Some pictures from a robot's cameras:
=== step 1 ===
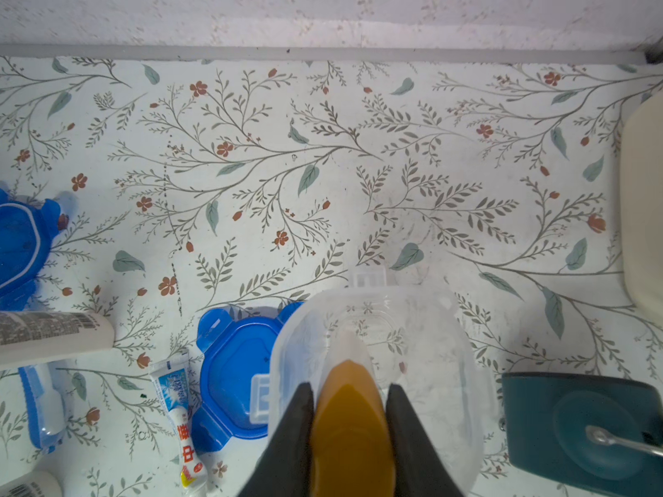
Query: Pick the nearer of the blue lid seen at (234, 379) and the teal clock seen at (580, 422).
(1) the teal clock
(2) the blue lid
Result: 1
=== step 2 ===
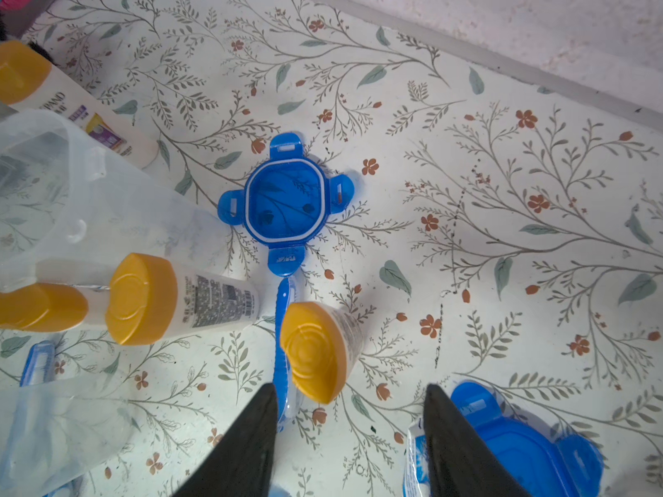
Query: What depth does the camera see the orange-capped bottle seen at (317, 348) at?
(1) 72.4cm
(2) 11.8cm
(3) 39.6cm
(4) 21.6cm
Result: 2
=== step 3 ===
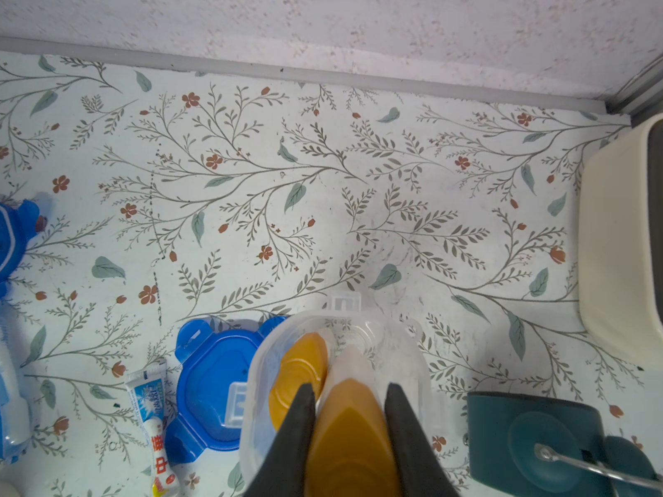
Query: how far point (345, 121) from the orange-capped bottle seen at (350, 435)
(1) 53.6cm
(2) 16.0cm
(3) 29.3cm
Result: 3
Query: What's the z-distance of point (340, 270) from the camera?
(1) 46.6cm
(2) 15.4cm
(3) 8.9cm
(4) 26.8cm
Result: 4
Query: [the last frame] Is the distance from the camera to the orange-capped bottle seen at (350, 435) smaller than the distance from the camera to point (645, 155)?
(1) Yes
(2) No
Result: 1
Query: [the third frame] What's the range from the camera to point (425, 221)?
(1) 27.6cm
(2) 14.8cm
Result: 1
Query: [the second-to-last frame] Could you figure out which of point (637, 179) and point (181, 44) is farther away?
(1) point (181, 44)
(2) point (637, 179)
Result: 1
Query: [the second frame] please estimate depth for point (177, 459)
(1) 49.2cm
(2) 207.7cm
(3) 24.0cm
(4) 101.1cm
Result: 3
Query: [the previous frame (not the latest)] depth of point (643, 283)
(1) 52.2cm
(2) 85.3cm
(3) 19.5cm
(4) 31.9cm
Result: 3
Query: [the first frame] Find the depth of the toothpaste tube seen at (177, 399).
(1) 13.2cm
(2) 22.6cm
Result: 2
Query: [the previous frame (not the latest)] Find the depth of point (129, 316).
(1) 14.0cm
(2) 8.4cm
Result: 1
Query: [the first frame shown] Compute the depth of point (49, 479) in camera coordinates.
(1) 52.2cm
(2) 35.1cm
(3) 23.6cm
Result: 3
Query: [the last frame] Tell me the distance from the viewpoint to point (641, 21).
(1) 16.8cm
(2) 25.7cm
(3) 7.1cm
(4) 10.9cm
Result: 2
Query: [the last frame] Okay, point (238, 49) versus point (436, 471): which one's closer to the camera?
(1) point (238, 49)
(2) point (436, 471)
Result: 2
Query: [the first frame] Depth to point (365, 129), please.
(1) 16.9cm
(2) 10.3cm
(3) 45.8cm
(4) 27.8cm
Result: 4
